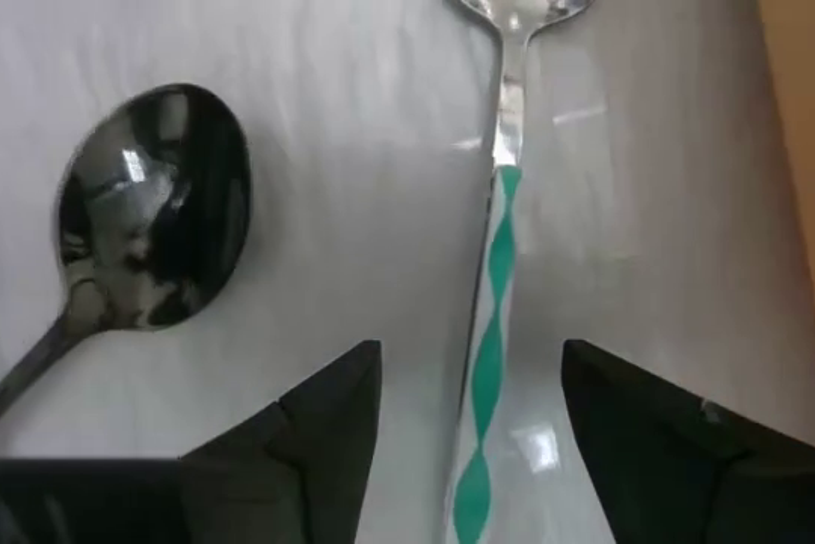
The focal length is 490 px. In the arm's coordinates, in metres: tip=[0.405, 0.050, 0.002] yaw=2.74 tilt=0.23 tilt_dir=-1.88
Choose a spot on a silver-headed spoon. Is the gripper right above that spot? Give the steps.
Silver-headed spoon: at (495, 241)
Spot straight below the gripper: (468, 352)
Gap right in the picture ≈ 0.006 m
Gap up in the picture ≈ 0.025 m
Picture right, in the arm's axes = (cos(yaw), sin(yaw)) = (cos(2.74), sin(2.74)) = (-0.920, 0.391)
Picture up, in the arm's axes = (-sin(yaw), cos(yaw)) = (-0.391, -0.920)
Move = gap right × picture right + gap up × picture up = 0.006 × (-0.920, 0.391) + 0.025 × (-0.391, -0.920) = (-0.015, -0.021) m
Target = tip + move = (0.405, 0.050) + (-0.015, -0.021) = (0.390, 0.029) m
Length of the move = √((-0.015)² + (-0.021)²) = 0.026 m
Lined up (within 0.02 m)? 0.026 ≥ 0.02, so no
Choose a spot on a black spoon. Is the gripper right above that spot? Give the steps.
Black spoon: at (136, 191)
Spot straight below the gripper: (468, 352)
Gap right in the picture ≈ -0.065 m
Gap up in the picture ≈ 0.035 m
Picture right, in the arm's axes = (cos(yaw), sin(yaw)) = (cos(2.74), sin(2.74)) = (-0.920, 0.391)
Picture up, in the arm's axes = (-sin(yaw), cos(yaw)) = (-0.391, -0.920)
Move = gap right × picture right + gap up × picture up = -0.065 × (-0.920, 0.391) + 0.035 × (-0.391, -0.920) = (0.046, -0.058) m
Target = tip + move = (0.405, 0.050) + (0.046, -0.058) = (0.451, -0.008) m
Length of the move = √(0.046² + (-0.058)²) = 0.074 m
Lined up (within 0.02 m)? 0.074 ≥ 0.02, so no
